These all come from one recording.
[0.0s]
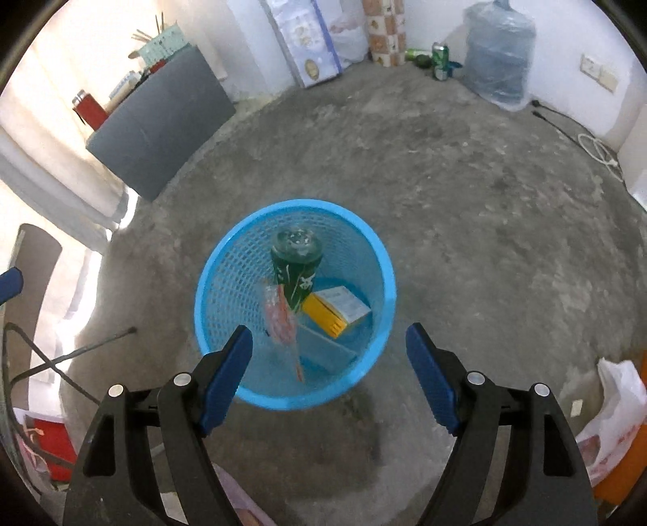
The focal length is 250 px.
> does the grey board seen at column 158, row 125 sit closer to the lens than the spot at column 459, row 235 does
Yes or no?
No
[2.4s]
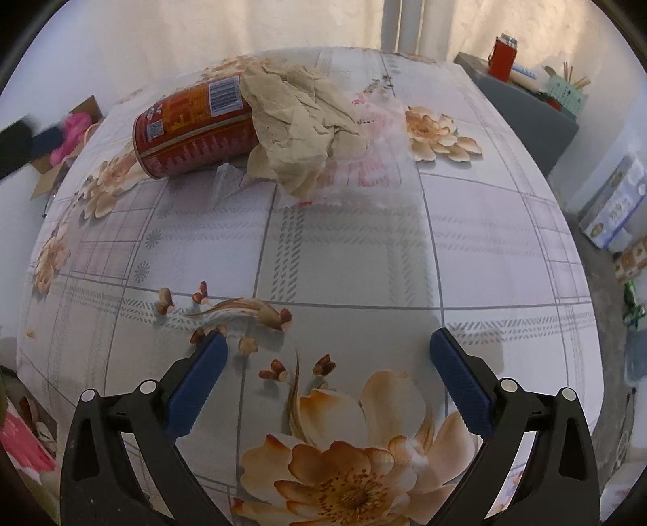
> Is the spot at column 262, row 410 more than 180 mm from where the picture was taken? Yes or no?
No
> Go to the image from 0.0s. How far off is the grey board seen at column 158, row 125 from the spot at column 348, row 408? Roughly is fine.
1048 mm
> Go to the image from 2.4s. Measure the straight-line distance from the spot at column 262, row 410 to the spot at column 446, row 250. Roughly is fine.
108 mm
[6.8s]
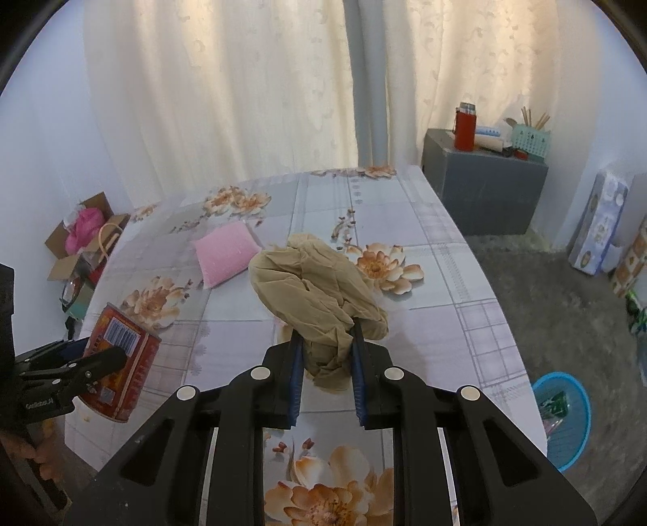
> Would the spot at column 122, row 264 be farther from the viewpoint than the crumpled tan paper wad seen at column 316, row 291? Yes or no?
Yes
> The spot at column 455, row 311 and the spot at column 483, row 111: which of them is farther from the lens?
The spot at column 483, row 111
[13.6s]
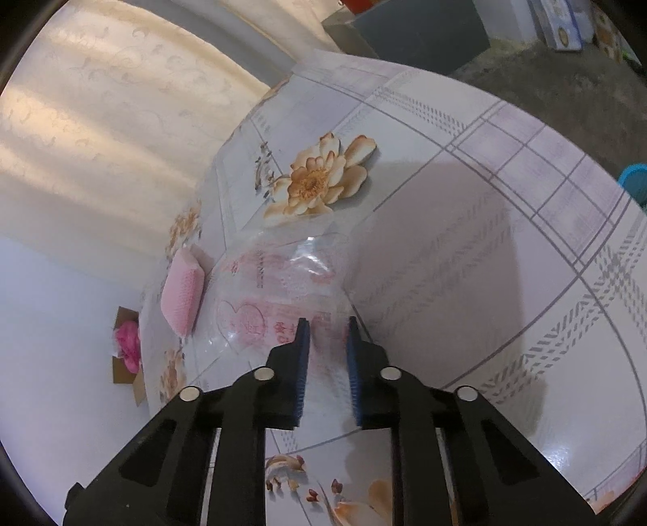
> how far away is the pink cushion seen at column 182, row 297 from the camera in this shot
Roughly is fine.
228 mm
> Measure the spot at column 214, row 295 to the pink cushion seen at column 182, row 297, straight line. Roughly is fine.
39 mm
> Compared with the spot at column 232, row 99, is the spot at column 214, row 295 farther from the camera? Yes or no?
No
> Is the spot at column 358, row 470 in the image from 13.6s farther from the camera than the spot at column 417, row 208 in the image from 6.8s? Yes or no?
No
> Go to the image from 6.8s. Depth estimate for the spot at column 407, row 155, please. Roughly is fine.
927 mm
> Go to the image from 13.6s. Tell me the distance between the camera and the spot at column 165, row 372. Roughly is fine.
284 mm
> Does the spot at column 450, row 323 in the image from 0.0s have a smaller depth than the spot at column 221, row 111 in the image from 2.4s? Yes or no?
No
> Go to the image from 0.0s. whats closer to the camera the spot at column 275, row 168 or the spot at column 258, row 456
The spot at column 258, row 456
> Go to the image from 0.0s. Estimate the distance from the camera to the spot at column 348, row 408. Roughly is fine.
399 mm
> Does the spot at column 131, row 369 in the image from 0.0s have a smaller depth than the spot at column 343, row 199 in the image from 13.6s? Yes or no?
No
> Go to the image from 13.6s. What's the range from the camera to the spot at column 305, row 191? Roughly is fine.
185 mm
